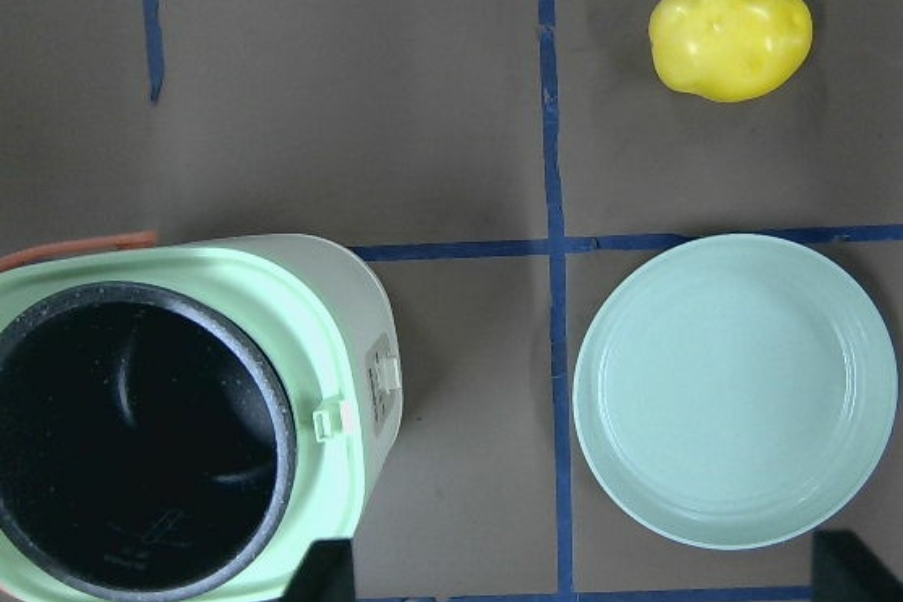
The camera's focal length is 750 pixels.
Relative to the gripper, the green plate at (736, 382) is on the right.
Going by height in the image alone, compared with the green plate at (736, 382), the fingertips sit lower.
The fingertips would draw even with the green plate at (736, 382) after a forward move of 13 inches.
